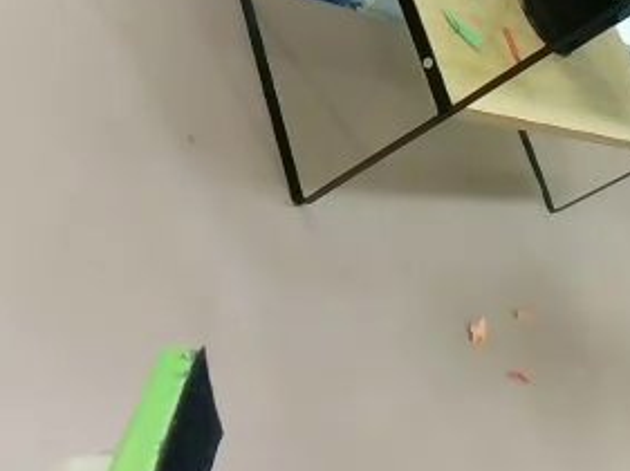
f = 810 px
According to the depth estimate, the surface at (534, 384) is seventy-five centimetres from the camera.
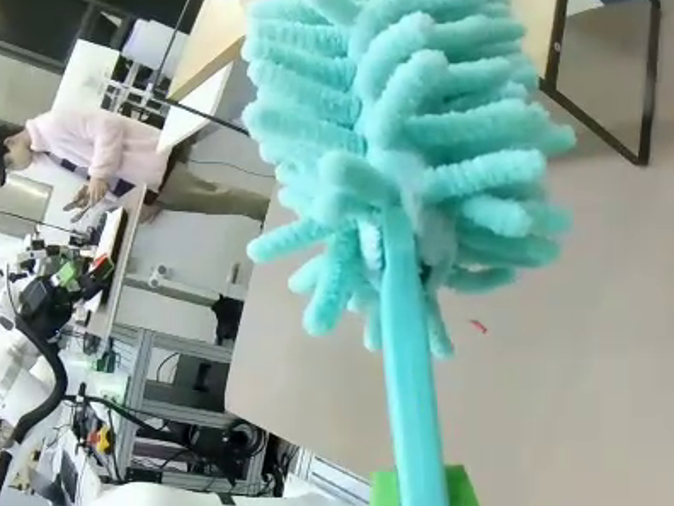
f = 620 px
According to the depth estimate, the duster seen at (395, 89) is fifteen centimetres from the camera.
